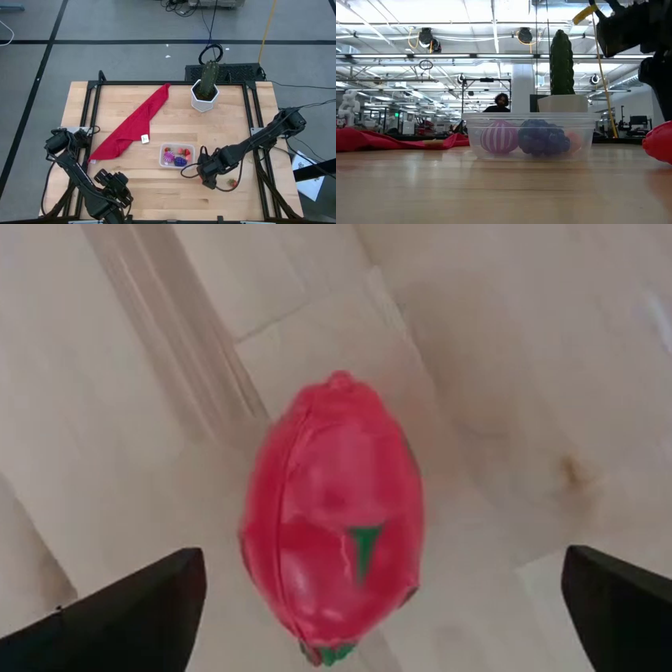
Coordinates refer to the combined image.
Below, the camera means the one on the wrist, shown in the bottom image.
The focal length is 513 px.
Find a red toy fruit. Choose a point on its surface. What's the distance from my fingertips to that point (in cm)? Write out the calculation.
Where the fingertips would meet: pixel (382, 569), depth ≈ 10.9 cm
Red toy fruit: pixel (332, 517), depth ≈ 11.2 cm
Ahead = object depth − fingertip depth = 11.2 − 10.9 = 0.3 cm
Right of the fingertips ≈ -1.1 cm
Down from the fingertips ≈ -1.1 cm
Total distance = √(ahead² + right² + down²) = √(0.3² + (-1.1)² + (-1.1)²) = 1.6 cm
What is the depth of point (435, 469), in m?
0.151
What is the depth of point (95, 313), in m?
0.152
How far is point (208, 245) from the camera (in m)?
0.142
